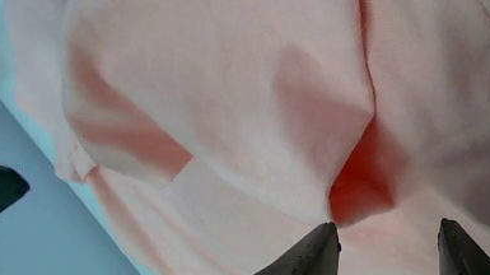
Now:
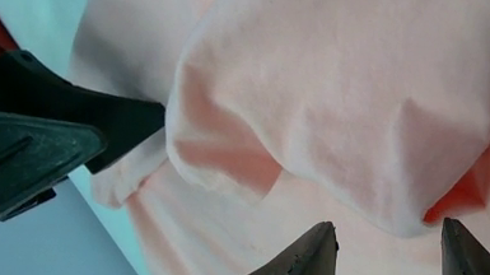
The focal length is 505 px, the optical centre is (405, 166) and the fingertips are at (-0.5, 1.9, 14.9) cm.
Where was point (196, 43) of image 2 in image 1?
[72, 17]
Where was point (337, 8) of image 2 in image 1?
out of view
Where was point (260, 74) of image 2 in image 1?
[142, 50]
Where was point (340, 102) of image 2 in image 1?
[222, 79]
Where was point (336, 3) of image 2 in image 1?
out of view
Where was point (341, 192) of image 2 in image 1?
[237, 172]
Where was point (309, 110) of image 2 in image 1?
[194, 87]
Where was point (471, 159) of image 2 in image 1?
[358, 134]
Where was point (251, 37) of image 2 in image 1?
[125, 10]
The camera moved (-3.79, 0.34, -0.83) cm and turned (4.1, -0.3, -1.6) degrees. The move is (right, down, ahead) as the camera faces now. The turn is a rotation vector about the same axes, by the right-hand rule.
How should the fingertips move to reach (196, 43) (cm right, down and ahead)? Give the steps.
Same point in image 1: (72, 17)
Lens distortion: small
Corrected for the turn = (72, 17) rotated by (-4.1, 0.3, 1.6) degrees = (86, 47)
Parallax in x = 86 - 196 = -110 px
Pixels from centre = 86 - 405 = -319 px
Depth = (focal length · move right - pixels from centre · move ahead) / parallax = (505 · (-3.79) - (-319) · (-0.83)) / (-110) = (-1913.95 - 264.77) / (-110) = -2178.72 / (-110) = 19.8 cm
Right of the camera = (x - centre x) · depth / focal length = (196 - 405) · 19.8 / 505 = -8.2 cm
Down from the camera = (y - centre y) · depth / focal length = (43 - 166) · 19.8 / 505 = -4.8 cm
Offset = (right, down, depth) - fingertips = (-8.2, -4.8, 19.8) - (-0.5, 1.9, 14.9) = (-7.7, -6.7, 4.9) cm
Between the fingers? no
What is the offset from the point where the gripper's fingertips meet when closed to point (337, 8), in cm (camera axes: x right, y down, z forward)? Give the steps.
Same point in image 1: out of view, so can't triangulate
Estimated depth ≈ 16.7 cm
Right of the camera = (x - centre x) · depth / focal length = (337 - 405) · 16.7 / 505 = -2.2 cm
Down from the camera = (y - centre y) · depth / focal length = (8 - 166) · 16.7 / 505 = -5.2 cm
Offset = (right, down, depth) - fingertips = (-2.2, -5.2, 16.7) - (-0.5, 1.9, 14.9) = (-1.7, -7.1, 1.8) cm
Between the fingers? no
